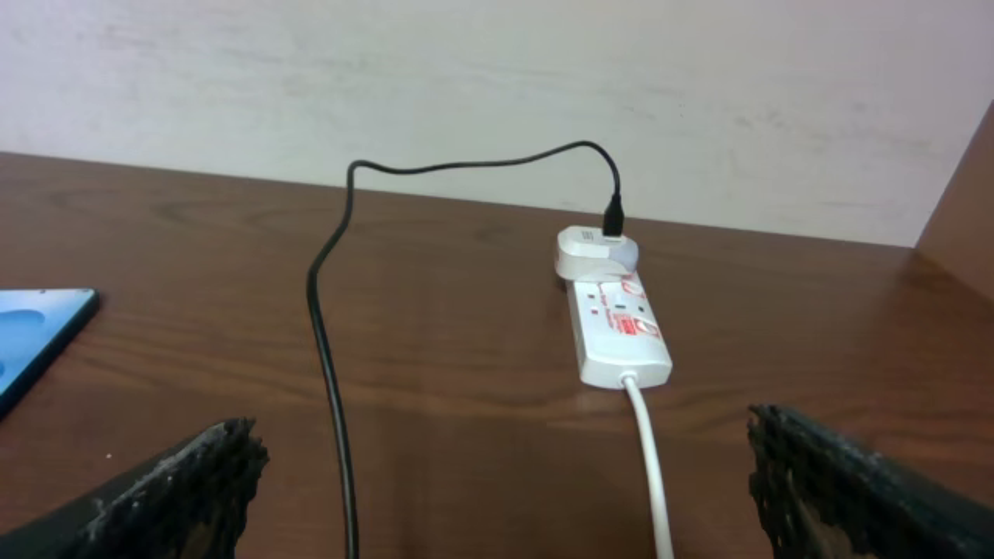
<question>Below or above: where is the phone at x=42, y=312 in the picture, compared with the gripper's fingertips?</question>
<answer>The phone at x=42, y=312 appears above the gripper's fingertips in the picture.</answer>
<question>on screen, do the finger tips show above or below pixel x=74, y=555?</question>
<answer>In the image, the finger tips are above pixel x=74, y=555.</answer>
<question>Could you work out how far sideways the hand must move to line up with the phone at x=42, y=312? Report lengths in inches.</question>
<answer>To line the gripper up with the phone at x=42, y=312, it needs to move 12.3 in to the left.</answer>
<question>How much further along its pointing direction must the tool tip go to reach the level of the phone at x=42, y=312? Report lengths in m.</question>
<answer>Along the gripper's pointing direction, the phone at x=42, y=312 lies ahead of the fingertips by 0.230 m.</answer>
